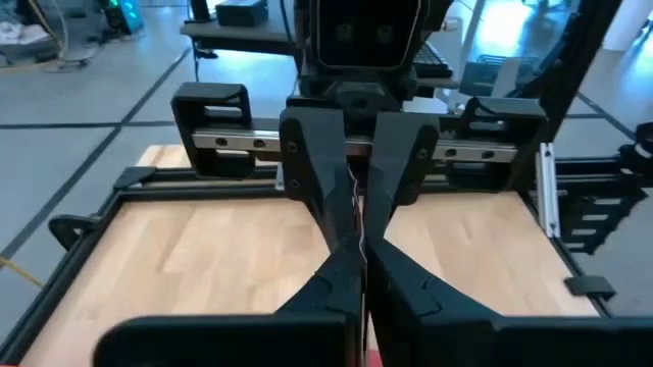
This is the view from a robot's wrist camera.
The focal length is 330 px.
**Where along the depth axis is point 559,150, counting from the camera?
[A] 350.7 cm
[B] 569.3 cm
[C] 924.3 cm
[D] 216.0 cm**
D

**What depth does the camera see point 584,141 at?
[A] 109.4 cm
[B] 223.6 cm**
B

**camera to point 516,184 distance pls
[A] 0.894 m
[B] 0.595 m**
B

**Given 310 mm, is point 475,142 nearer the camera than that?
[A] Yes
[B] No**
A

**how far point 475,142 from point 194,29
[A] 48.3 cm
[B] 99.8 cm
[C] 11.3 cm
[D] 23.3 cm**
B

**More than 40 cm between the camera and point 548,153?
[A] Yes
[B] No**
A

